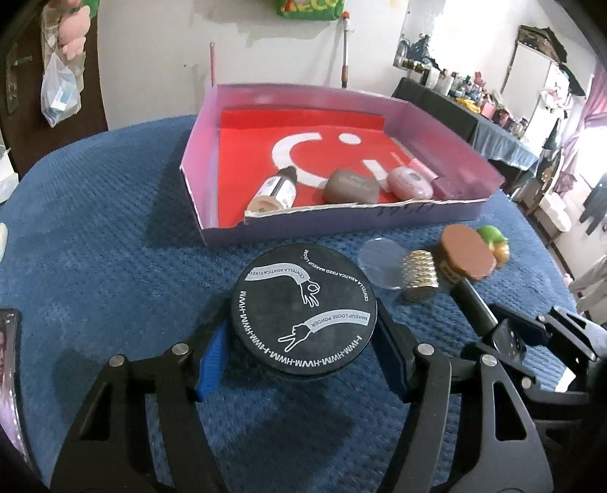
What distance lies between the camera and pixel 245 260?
15.9 centimetres

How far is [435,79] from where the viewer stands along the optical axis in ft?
3.415

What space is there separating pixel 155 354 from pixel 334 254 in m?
0.119

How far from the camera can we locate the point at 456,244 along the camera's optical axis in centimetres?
16.7

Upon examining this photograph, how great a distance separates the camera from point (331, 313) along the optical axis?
9.5 centimetres

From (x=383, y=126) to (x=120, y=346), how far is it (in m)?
0.429

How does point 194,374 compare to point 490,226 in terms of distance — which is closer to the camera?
point 194,374

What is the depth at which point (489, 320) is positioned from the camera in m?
0.110

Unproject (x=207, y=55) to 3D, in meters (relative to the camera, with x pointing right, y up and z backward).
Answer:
(-0.482, 0.959, -0.846)

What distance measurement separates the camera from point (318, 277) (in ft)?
0.345

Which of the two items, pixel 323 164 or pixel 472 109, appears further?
pixel 472 109

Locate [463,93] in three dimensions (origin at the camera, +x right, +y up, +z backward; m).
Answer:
(1.125, 1.030, -1.081)

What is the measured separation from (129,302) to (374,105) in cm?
39.6

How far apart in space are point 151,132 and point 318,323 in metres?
0.367

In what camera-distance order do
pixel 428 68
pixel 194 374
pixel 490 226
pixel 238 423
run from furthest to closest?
pixel 428 68
pixel 490 226
pixel 238 423
pixel 194 374

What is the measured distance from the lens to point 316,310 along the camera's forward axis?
9.5cm

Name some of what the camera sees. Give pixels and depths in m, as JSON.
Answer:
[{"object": "purple-walled box", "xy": [342, 224], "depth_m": 0.169}, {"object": "round black powder jar", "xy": [304, 309], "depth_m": 0.095}, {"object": "blue cloth", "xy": [106, 235], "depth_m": 0.153}]

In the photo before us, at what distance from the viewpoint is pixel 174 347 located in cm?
7.3
